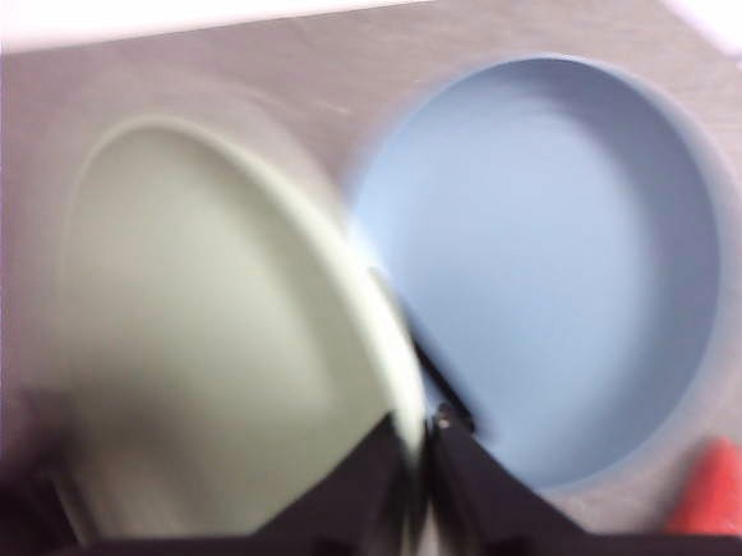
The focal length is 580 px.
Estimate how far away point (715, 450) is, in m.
0.377
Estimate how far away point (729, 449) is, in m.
0.376
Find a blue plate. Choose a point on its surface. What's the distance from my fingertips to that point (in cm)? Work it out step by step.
Where the fingertips would meet: pixel (417, 424), depth ≈ 13.3 cm
Blue plate: pixel (562, 256), depth ≈ 26.8 cm
Ahead = object depth - fingertip depth = 26.8 - 13.3 = 13.5 cm
Right of the fingertips ≈ 6.7 cm
Down from the fingertips ≈ -5.1 cm
Total distance = √(ahead² + right² + down²) = √(13.5² + 6.7² + (-5.1)²) = 15.9 cm
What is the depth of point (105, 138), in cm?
15.8
